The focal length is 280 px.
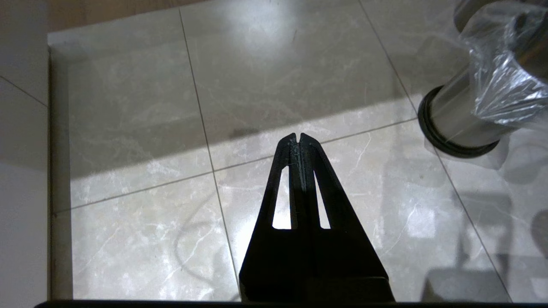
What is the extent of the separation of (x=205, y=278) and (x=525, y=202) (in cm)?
85.0

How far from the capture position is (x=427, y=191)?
2.443 ft

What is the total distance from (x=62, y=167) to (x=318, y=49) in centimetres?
83.5

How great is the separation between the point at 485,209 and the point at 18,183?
43.00 inches

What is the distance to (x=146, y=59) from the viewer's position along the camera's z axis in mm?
888

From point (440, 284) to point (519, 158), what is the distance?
432 mm

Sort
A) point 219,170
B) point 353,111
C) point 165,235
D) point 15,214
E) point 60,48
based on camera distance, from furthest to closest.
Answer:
point 60,48, point 353,111, point 219,170, point 165,235, point 15,214

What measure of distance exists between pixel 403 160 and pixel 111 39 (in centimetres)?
99.2

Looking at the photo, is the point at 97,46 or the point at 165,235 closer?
the point at 165,235

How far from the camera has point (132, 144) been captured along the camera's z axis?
78.5cm

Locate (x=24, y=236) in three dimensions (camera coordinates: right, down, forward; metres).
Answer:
(-0.494, 0.150, 0.550)

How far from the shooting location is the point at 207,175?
2.483 ft

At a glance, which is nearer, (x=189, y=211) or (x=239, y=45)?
(x=189, y=211)

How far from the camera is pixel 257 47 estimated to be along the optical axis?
0.911 m

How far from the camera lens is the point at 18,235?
537mm

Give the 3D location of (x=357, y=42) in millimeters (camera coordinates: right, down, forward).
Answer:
(278, -391, 921)

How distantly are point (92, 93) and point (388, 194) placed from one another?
910 mm

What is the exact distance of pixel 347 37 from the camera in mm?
928

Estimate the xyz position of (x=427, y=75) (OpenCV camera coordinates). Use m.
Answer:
(0.486, -0.271, 0.876)

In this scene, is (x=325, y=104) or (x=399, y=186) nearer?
(x=399, y=186)

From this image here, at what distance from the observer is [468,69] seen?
0.554 m

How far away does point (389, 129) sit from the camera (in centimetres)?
80.9

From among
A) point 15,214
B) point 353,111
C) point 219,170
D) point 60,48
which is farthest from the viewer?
point 60,48
